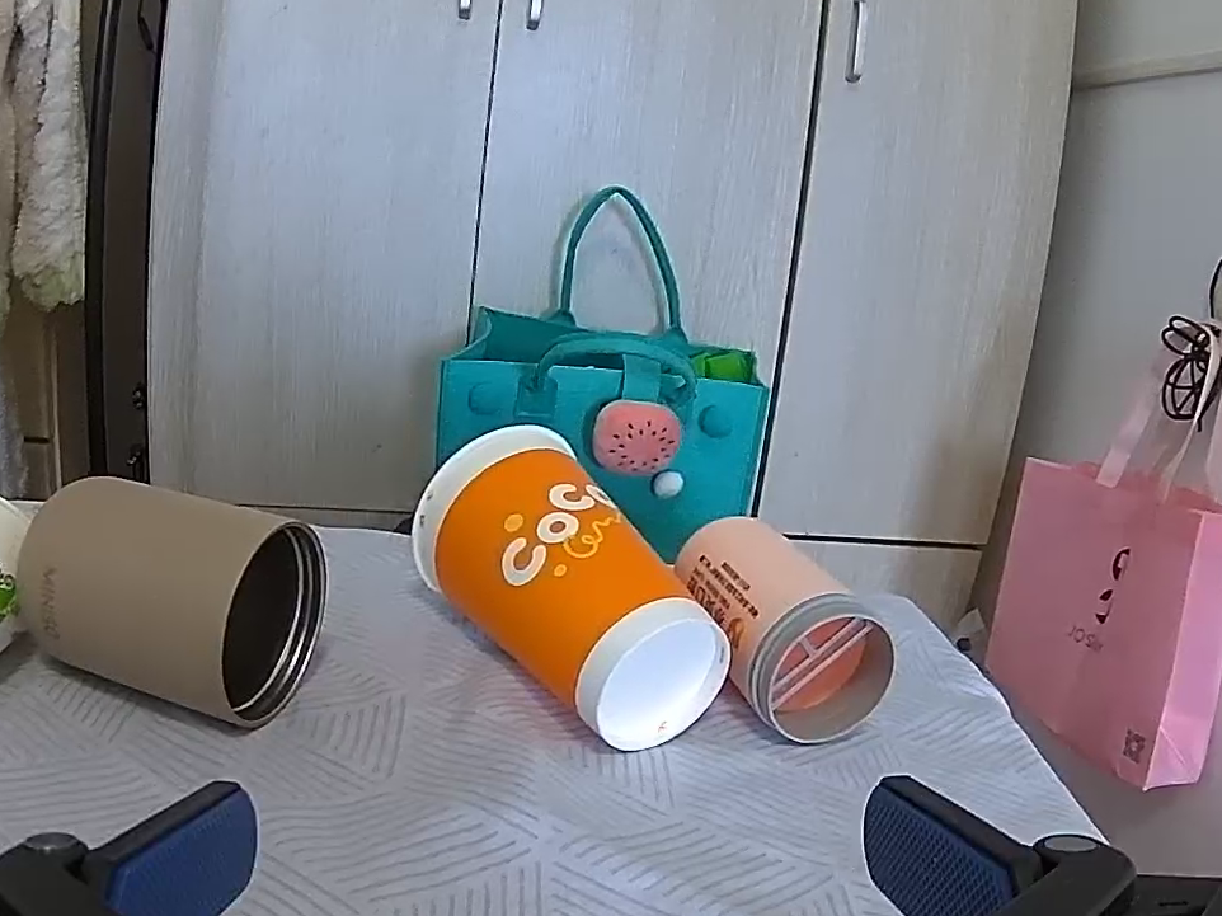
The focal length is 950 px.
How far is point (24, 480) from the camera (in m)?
1.005
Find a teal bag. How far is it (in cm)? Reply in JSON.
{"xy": [718, 397], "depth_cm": 81.1}
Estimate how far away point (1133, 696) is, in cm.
74.0
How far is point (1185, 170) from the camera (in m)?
0.773
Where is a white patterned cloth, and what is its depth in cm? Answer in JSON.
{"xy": [484, 878], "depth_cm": 26.8}
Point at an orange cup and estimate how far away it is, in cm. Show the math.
Position in the image: (520, 540)
Edges: (503, 647), (639, 534)
Size in the image = sqrt((639 - 503)^2 + (647 - 534)^2) = 177 px
True size: about 6.7 cm
Distance = focal length * true size / size in the image = 950 * 6.7 / 177 = 36.0 cm
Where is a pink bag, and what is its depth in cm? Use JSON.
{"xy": [1113, 597], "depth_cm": 80.7}
